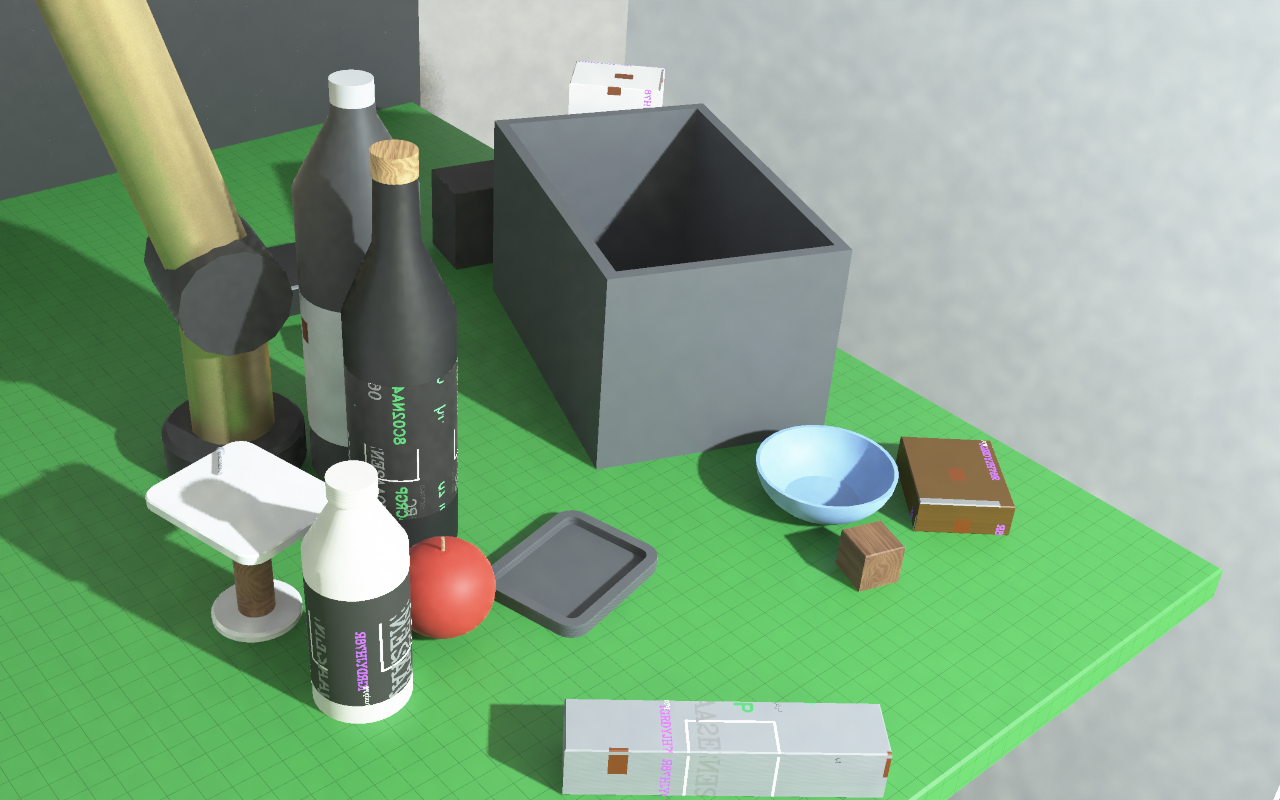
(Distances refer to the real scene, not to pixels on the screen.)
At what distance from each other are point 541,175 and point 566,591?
0.365 metres

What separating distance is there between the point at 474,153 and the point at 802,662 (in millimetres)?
851

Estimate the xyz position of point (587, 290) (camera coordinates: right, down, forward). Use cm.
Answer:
(-4.0, -8.3, 109.7)

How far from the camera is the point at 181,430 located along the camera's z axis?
1.090 meters

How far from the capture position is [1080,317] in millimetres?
1544

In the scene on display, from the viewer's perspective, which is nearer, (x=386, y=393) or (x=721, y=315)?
(x=386, y=393)

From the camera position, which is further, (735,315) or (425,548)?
(735,315)

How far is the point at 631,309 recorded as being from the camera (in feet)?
3.513

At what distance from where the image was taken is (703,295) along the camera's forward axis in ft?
3.567

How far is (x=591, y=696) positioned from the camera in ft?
3.067

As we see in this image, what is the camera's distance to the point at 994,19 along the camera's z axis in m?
1.505

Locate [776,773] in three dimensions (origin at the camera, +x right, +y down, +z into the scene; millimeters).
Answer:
(81, 222, 863)

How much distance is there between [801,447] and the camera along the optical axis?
1.151 metres

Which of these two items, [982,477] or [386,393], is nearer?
[386,393]

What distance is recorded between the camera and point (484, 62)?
3.678m

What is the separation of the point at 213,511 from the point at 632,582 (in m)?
0.289

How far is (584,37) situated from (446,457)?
292.0cm
